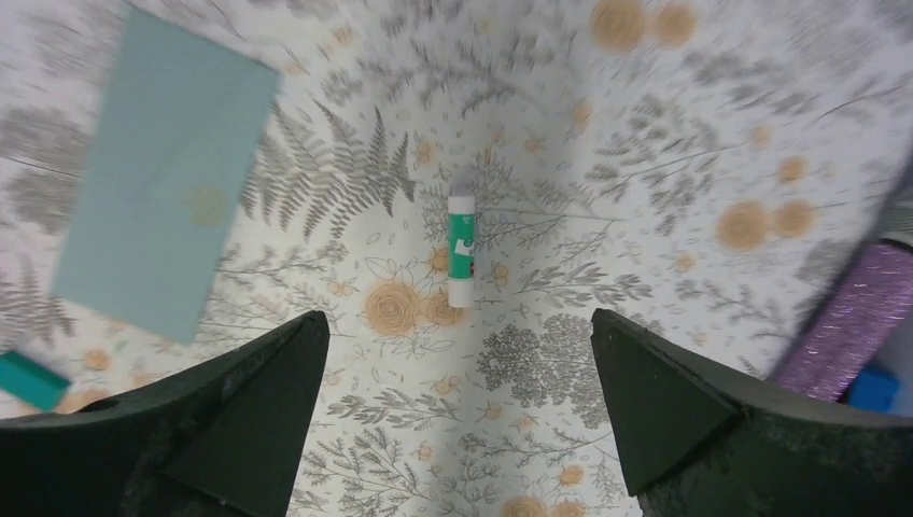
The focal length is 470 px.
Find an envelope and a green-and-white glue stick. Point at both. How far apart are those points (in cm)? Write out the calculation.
Envelope: at (188, 97), depth ≈ 32.5 cm
Green-and-white glue stick: at (461, 204), depth ≈ 33.1 cm
Gap in the image plane ≈ 20.6 cm
Depth gap = 33.1 − 32.5 = 0.6 cm
Straight-line distance = √(gap in the image plane² + depth gap²) = √(20.6² + 0.6²) = 20.6 cm
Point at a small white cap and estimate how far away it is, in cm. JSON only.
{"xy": [461, 288], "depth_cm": 34.5}
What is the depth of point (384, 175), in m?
0.342
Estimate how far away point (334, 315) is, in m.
0.363
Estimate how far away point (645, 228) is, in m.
0.358
